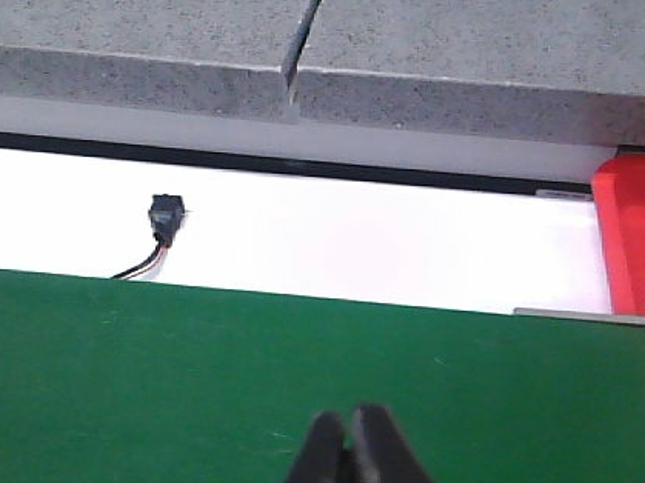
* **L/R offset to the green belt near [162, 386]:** 8.8 cm left
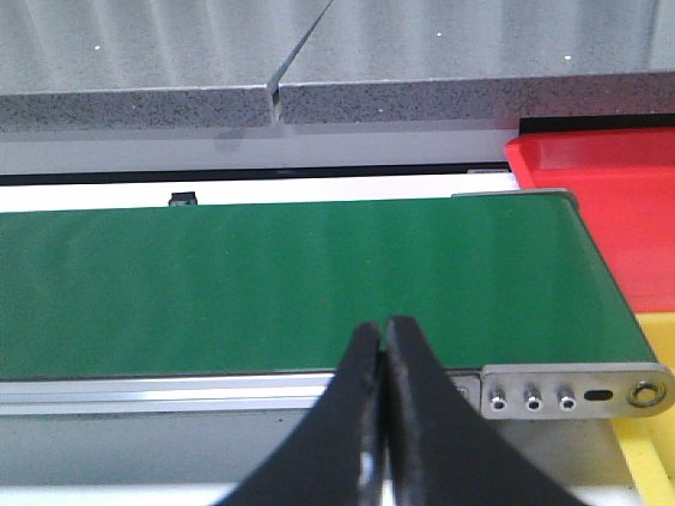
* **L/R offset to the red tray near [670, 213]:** 23.0 cm right
